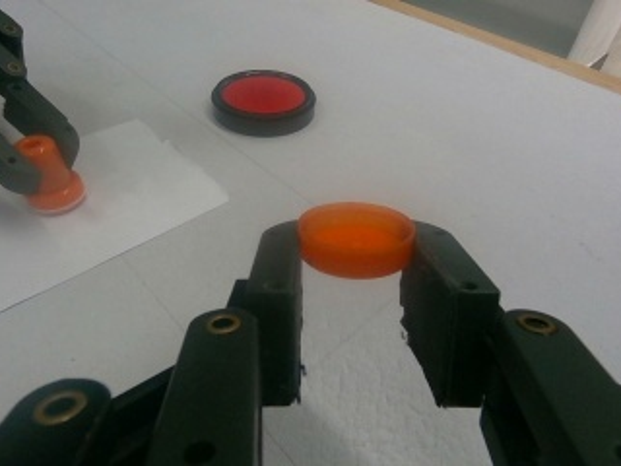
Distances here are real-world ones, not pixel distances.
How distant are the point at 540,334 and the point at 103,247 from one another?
182 mm

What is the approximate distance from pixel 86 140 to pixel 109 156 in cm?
2.4

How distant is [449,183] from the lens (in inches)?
9.59

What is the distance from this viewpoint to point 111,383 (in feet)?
0.49

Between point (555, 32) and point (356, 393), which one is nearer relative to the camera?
point (356, 393)

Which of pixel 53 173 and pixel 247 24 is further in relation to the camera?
pixel 247 24

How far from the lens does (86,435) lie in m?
0.05

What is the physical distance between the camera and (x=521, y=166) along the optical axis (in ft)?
0.86

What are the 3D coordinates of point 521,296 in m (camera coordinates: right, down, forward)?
(0.094, 0.028, 0.187)

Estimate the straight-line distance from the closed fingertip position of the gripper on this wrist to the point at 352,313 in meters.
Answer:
0.07

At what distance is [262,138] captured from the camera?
0.26 metres

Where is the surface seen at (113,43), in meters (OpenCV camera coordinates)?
(-0.163, -0.157, 0.349)

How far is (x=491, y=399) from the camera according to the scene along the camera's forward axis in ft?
0.23

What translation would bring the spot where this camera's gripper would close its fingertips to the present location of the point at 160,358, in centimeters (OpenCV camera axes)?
(-6.6, 4.0, 4.4)

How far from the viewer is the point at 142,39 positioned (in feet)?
1.18

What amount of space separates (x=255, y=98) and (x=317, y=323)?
16.9cm

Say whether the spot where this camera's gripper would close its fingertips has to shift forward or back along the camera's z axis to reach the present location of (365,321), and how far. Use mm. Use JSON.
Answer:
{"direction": "forward", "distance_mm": 61}

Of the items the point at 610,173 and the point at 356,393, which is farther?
the point at 610,173

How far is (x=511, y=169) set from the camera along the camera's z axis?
0.843ft

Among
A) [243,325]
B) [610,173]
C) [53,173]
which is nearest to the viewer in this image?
[243,325]

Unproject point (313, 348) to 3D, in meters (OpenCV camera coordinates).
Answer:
(0.001, 0.045, 0.163)

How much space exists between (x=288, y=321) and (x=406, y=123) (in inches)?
9.59

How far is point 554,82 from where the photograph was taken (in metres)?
0.35

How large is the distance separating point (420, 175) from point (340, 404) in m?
0.15

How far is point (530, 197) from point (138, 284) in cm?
21.1

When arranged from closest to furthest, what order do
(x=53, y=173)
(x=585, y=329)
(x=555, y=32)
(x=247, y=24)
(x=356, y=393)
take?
1. (x=356, y=393)
2. (x=585, y=329)
3. (x=53, y=173)
4. (x=247, y=24)
5. (x=555, y=32)

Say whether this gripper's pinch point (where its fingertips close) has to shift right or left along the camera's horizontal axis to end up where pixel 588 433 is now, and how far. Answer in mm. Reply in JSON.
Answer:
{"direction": "right", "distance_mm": 22}
